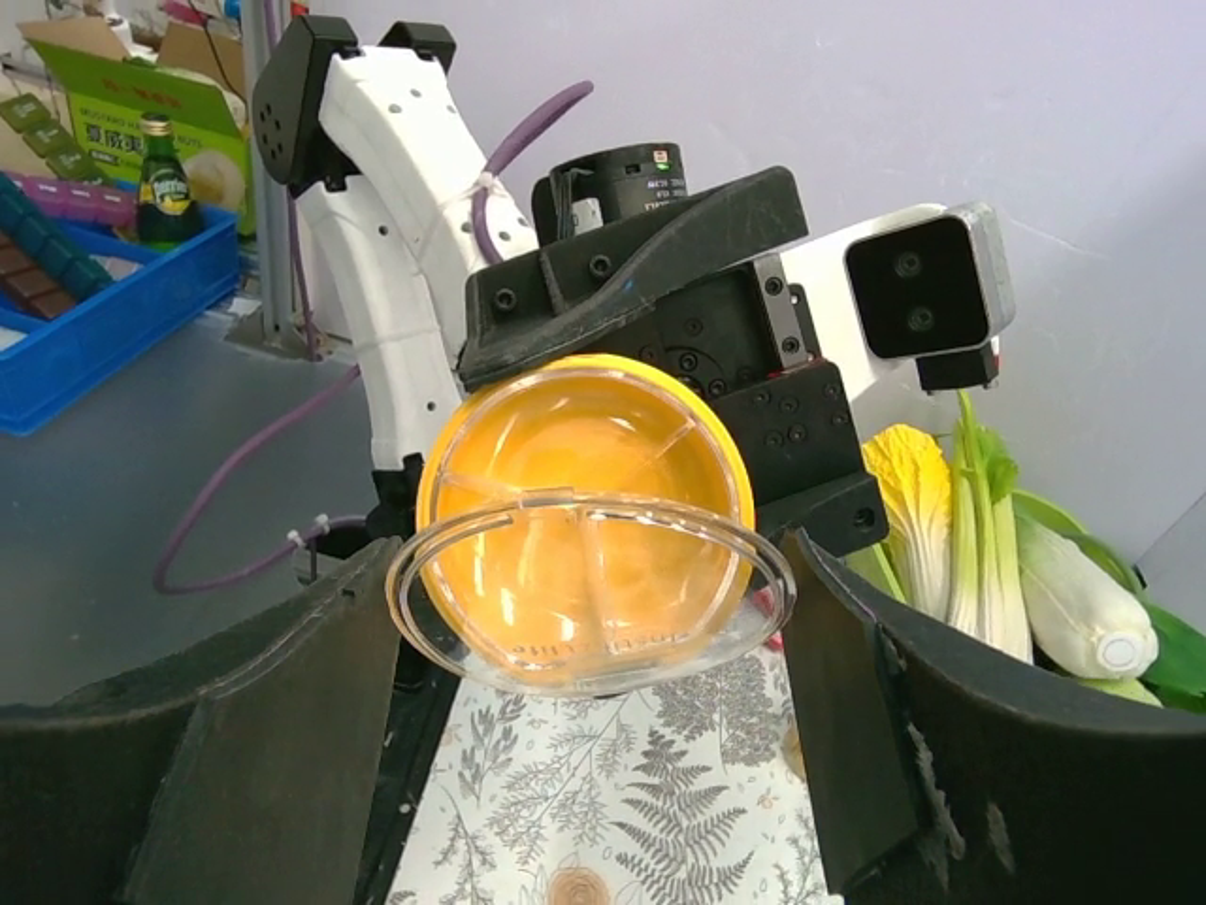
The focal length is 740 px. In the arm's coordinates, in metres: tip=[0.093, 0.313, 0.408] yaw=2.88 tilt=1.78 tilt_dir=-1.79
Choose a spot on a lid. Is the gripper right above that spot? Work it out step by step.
Lid: at (588, 632)
Spot straight below the gripper: (567, 645)
Offset right in the picture ≈ 0.005 m
Offset up in the picture ≈ 0.003 m
Picture right, in the arm's axes = (cos(yaw), sin(yaw)) = (cos(2.88), sin(2.88)) = (-0.966, 0.259)
Picture up, in the arm's axes = (-sin(yaw), cos(yaw)) = (-0.259, -0.966)
Move = offset right × picture right + offset up × picture up = 0.005 × (-0.966, 0.259) + 0.003 × (-0.259, -0.966) = (-0.006, -0.002) m
Goal = tip + move = (0.093, 0.313) + (-0.006, -0.002) = (0.087, 0.311) m
Distance to move = √((-0.006)² + (-0.002)²) = 0.006 m
Lined up (within 0.02 m)? 0.006 < 0.02, so yes
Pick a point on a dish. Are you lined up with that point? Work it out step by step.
Dish: at (585, 444)
Spot straight below the gripper: (567, 645)
Offset right in the picture ≈ -0.004 m
Offset up in the picture ≈ 0.030 m
Picture right, in the arm's axes = (cos(yaw), sin(yaw)) = (cos(2.88), sin(2.88)) = (-0.966, 0.259)
Picture up, in the arm's axes = (-sin(yaw), cos(yaw)) = (-0.259, -0.966)
Move = offset right × picture right + offset up × picture up = -0.004 × (-0.966, 0.259) + 0.030 × (-0.259, -0.966) = (-0.004, -0.030) m
Goal = tip + move = (0.093, 0.313) + (-0.004, -0.030) = (0.089, 0.283) m
Distance to move = √((-0.004)² + (-0.030)²) = 0.030 m
Lined up (within 0.02 m)? 0.030 ≥ 0.02, so no
